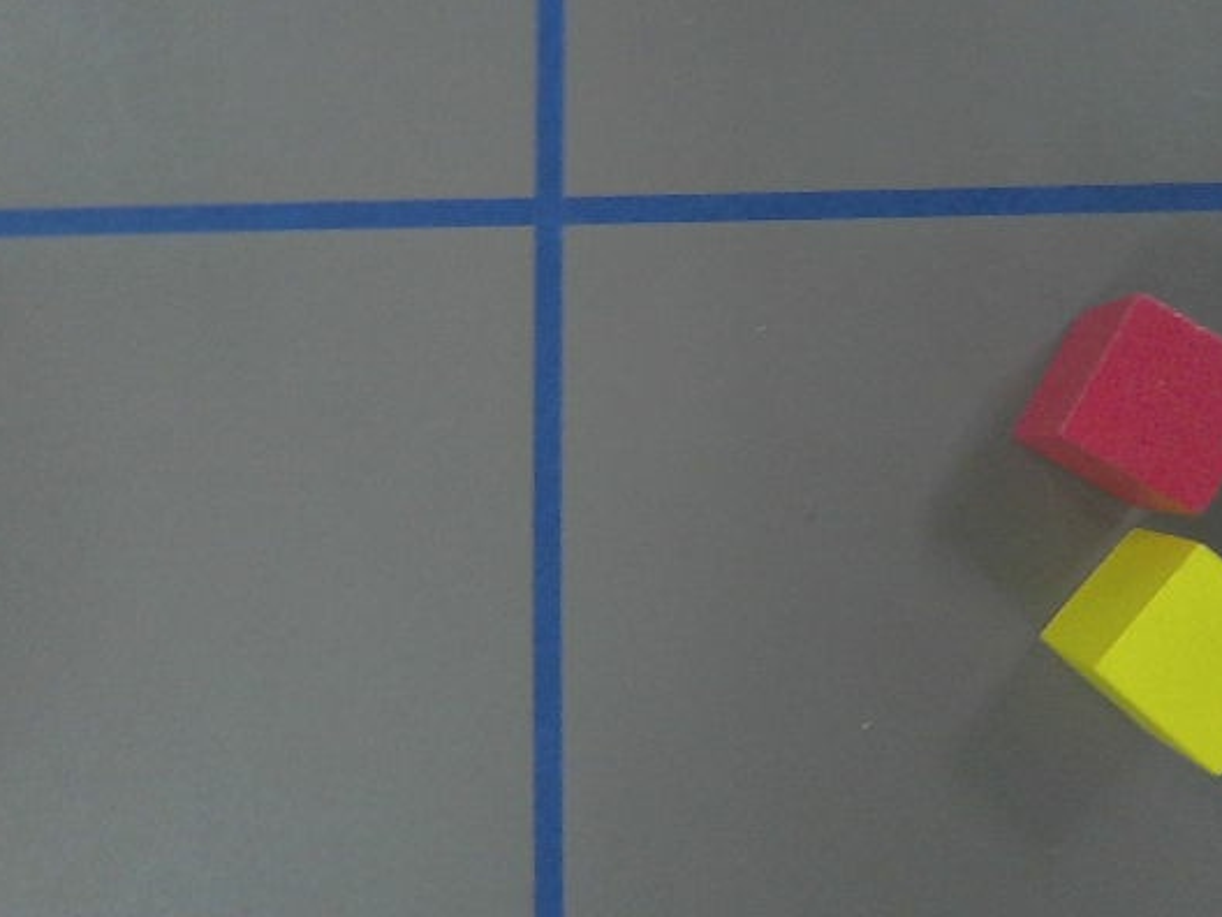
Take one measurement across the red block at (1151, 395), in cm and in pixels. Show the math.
Real size ≈ 5.7 cm
Edge pixels: (1102, 485), (1192, 323)
Size in the image = √((1192 − 1102)² + (485 − 323)²) = 185 px
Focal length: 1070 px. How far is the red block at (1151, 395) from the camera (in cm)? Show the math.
Distance from the camera = focal length × real size ÷ size in the image = 1070 × 5.7 ÷ 185 = 33.0 cm
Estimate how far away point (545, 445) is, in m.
0.374
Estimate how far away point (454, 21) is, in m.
0.383
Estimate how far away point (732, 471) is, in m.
0.372
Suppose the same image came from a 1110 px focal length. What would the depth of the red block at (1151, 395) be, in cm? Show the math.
Distance from the camera = focal length × real size ÷ size in the image = 1110 × 5.7 ÷ 185 = 34.2 cm
